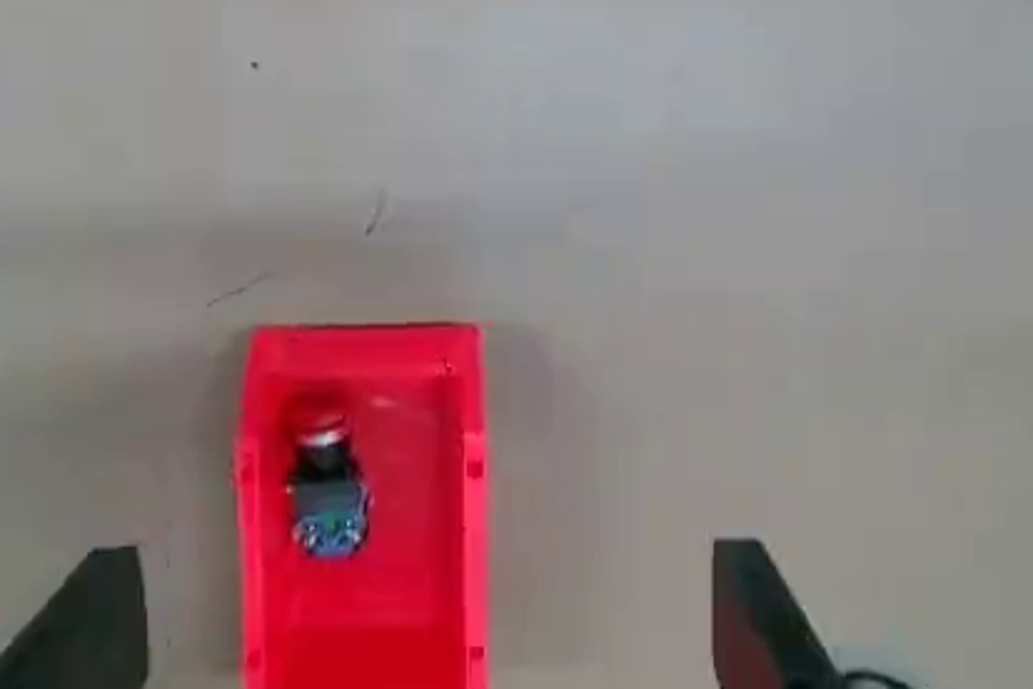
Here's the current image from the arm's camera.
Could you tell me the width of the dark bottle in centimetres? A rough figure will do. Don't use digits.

four centimetres

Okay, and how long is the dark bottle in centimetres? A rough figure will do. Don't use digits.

seven centimetres

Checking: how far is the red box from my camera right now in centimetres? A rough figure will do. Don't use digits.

forty-nine centimetres

